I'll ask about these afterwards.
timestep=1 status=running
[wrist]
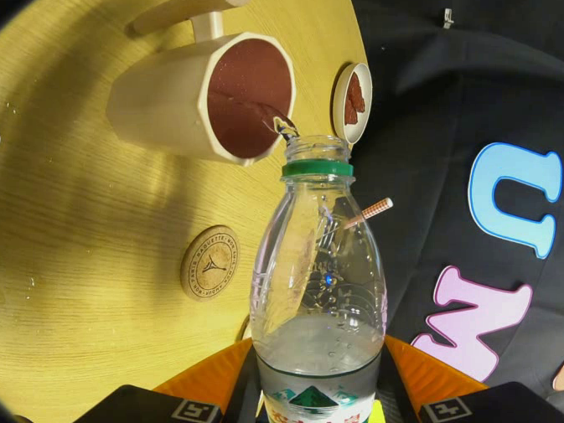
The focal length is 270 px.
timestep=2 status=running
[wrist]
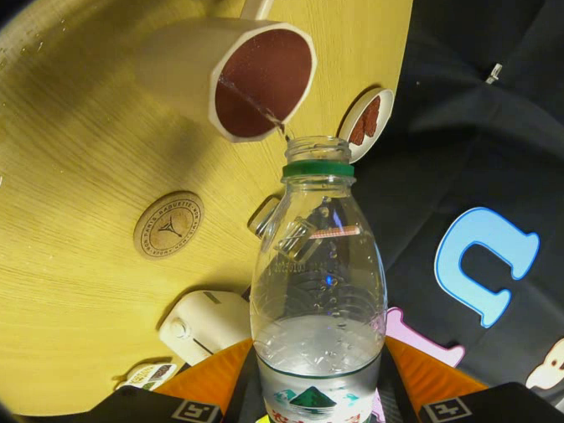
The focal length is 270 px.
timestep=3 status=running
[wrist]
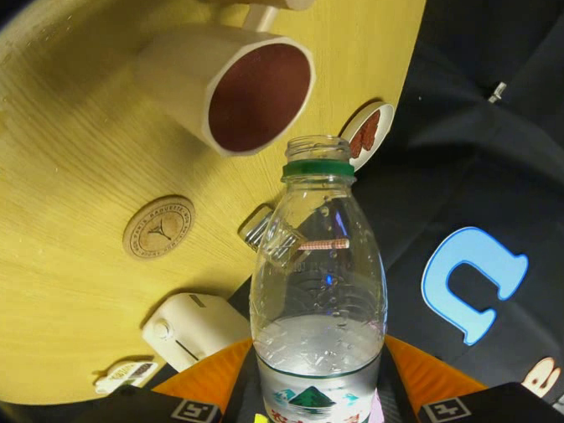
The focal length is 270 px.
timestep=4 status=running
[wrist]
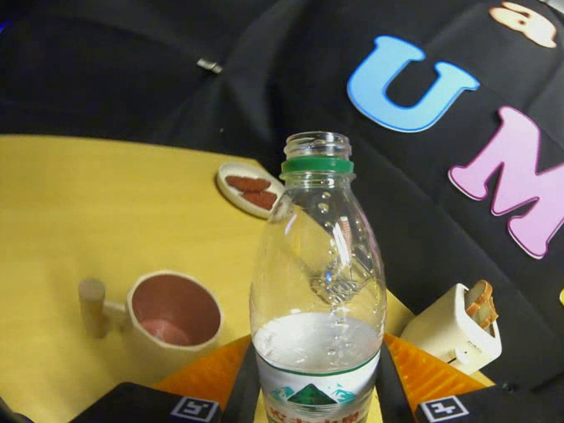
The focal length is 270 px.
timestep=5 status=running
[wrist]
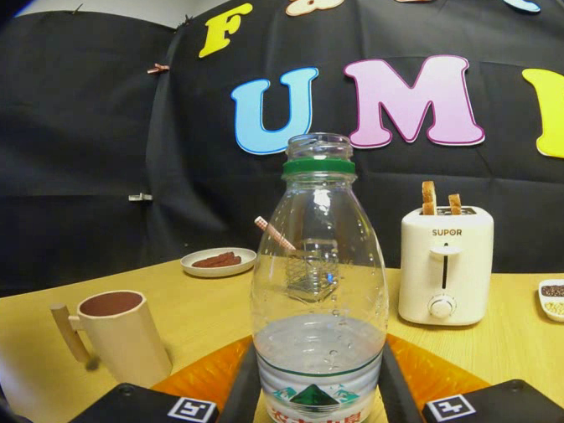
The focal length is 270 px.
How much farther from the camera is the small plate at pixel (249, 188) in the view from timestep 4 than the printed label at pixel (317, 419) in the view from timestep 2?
543 mm
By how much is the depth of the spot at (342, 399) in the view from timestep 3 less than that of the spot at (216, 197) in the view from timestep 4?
472 mm
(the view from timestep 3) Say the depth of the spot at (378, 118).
534 mm
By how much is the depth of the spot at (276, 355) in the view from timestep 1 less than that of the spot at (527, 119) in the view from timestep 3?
503 mm
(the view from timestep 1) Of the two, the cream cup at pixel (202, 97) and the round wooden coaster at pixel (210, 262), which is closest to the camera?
The cream cup
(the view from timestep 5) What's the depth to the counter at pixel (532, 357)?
153 mm
